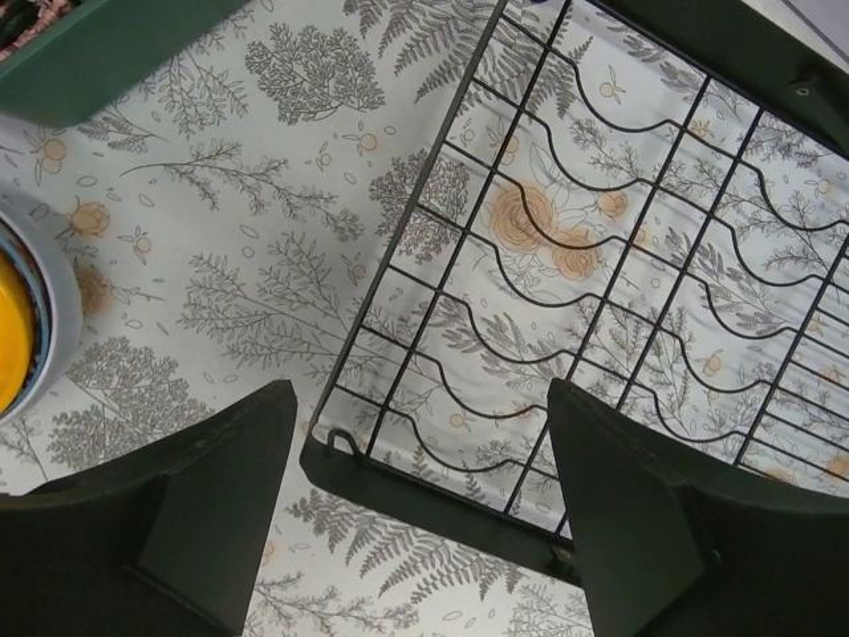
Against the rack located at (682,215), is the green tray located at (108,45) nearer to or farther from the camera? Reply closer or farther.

Closer.

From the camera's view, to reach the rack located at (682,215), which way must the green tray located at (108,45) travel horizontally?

Right.

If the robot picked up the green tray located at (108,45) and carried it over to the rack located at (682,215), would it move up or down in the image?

Down.

